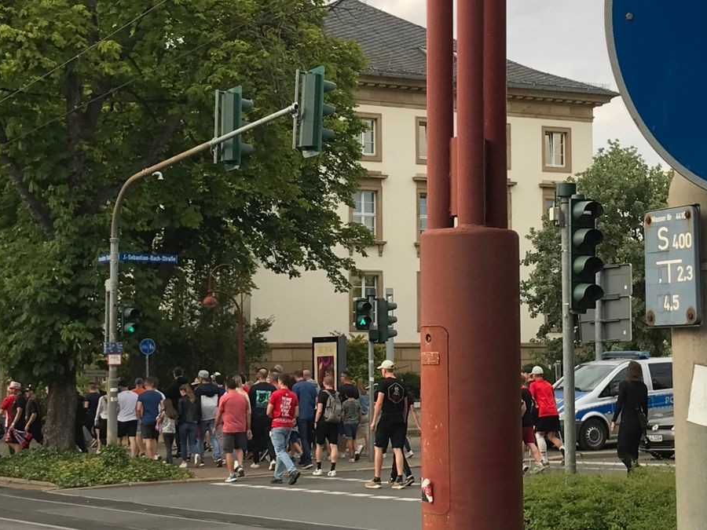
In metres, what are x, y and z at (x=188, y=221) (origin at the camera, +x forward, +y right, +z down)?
(31.09, -3.78, -0.99)

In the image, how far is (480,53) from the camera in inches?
148

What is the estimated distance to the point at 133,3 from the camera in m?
27.6

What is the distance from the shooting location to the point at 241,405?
25.2 metres

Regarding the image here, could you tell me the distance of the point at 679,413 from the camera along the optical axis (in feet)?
9.59

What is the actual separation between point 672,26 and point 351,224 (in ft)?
143

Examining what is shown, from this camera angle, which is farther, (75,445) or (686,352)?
(75,445)

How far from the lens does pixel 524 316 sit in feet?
199

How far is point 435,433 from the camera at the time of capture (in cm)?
360

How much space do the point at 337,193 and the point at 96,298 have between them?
55.1 ft

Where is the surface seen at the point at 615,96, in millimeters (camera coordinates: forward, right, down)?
(60497, 11758, -7582)

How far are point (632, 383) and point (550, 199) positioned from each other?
4514cm

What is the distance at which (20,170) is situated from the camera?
28.0 m

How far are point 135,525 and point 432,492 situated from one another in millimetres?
14188

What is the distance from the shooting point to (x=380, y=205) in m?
60.6

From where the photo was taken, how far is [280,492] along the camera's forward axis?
73.2 ft

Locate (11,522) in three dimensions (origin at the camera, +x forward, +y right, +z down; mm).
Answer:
(17966, -4501, 3391)

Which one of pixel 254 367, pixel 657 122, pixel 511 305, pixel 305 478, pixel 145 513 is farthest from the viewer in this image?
pixel 254 367

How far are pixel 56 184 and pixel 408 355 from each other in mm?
33659

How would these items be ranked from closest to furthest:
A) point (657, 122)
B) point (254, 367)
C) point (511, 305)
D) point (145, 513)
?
point (657, 122) → point (511, 305) → point (145, 513) → point (254, 367)

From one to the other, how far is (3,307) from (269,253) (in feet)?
51.8

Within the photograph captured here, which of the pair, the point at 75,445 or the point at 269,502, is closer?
the point at 269,502

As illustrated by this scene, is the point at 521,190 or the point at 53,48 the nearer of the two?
the point at 53,48
